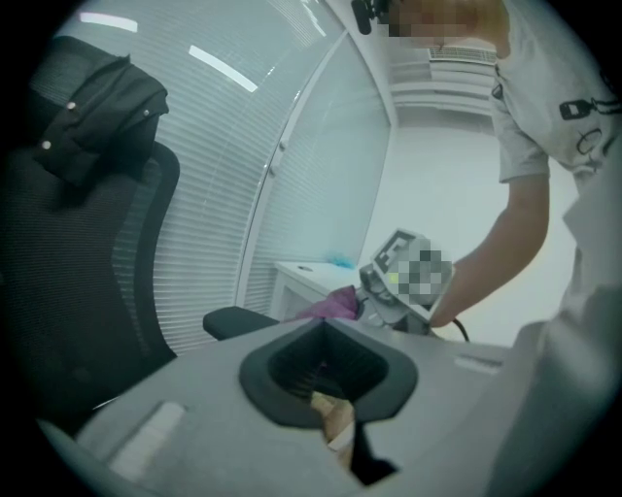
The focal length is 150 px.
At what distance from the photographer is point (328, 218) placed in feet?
2.777

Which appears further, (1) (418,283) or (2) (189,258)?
(2) (189,258)

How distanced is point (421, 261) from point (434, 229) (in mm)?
1394

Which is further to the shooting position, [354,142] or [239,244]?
[354,142]

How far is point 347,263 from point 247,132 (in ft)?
2.765

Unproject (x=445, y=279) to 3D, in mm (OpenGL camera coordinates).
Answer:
(134, -33, -119)

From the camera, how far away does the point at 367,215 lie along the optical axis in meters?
1.279

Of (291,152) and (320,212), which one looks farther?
(320,212)

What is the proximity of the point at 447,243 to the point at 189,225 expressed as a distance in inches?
65.88

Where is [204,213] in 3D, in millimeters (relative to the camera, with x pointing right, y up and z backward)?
(-331, 101, -374)

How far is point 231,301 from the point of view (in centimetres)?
51.0

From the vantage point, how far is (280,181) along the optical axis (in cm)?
54.2

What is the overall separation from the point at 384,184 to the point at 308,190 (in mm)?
1081

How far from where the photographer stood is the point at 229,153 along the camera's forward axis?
14.72 inches

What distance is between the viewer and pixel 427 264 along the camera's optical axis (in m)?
0.119

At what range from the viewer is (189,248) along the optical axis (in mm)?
361

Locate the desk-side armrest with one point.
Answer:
[238, 320]

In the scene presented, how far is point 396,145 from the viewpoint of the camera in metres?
1.398
